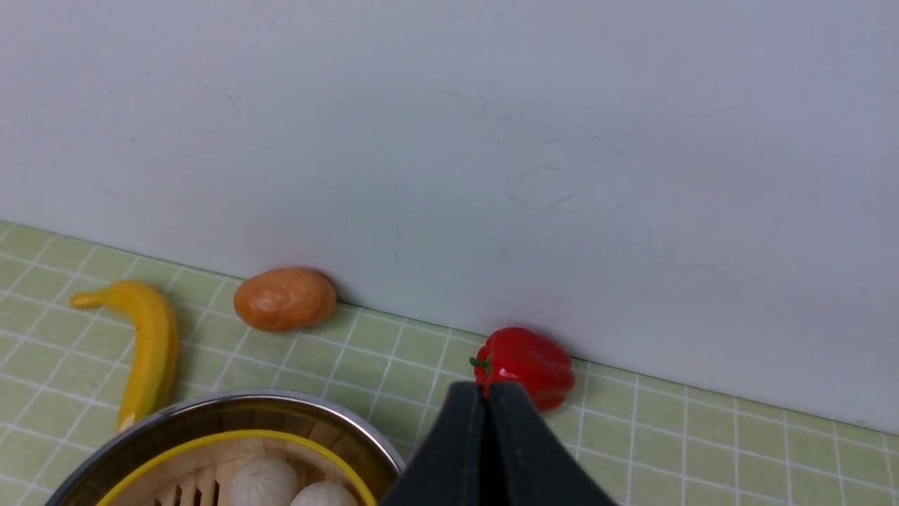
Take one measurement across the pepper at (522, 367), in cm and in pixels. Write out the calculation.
Physical size ≈ 9.1 cm
Edge pixels: (477, 355), (574, 381)
Size in the image = √((574 − 477)² + (381 − 355)²) = 100 px
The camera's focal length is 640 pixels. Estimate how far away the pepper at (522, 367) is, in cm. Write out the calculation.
Distance = focal length × physical size ÷ size in the image = 640 × 9.1 ÷ 100 = 58.2 cm
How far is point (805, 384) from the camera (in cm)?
59.3
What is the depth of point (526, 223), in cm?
50.7
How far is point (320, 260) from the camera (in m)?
0.618
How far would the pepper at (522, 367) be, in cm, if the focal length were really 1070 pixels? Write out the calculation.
Distance = focal length × physical size ÷ size in the image = 1070 × 9.1 ÷ 100 = 97.4 cm
